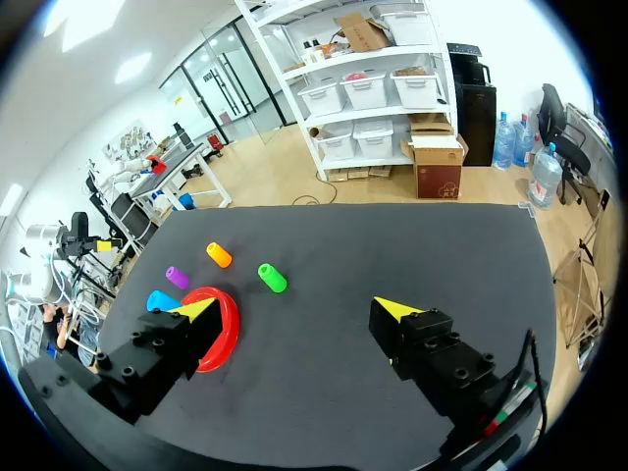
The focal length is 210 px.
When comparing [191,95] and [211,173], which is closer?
[211,173]

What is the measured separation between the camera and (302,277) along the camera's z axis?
34.1 centimetres

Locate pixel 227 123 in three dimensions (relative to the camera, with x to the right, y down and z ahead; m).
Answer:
(-1.746, -2.470, 4.147)

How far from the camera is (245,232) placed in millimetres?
483

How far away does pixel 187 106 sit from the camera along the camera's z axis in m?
3.798

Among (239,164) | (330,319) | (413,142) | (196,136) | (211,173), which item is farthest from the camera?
(196,136)

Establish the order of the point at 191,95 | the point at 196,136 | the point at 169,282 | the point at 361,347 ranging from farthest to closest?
the point at 196,136, the point at 191,95, the point at 169,282, the point at 361,347

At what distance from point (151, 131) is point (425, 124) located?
5.330 m

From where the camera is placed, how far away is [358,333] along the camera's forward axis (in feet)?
0.807

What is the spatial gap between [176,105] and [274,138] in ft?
10.197

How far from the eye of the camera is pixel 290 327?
0.943 ft

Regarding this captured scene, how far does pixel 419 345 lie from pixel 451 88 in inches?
58.14

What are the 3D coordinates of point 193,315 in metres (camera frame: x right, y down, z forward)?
(-0.049, 0.039, 0.079)

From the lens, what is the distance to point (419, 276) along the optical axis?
0.261m

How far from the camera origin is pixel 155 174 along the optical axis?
1756 mm

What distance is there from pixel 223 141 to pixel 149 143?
1.815 m

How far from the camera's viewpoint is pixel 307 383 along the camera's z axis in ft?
0.720

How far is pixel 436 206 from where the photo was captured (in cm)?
32.4

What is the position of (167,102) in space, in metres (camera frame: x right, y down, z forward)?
(-3.406, -3.205, 3.668)

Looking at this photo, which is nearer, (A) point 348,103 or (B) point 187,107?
(A) point 348,103

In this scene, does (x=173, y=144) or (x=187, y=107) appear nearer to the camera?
(x=173, y=144)

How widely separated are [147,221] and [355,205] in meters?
2.257

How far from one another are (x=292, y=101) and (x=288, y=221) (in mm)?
1315
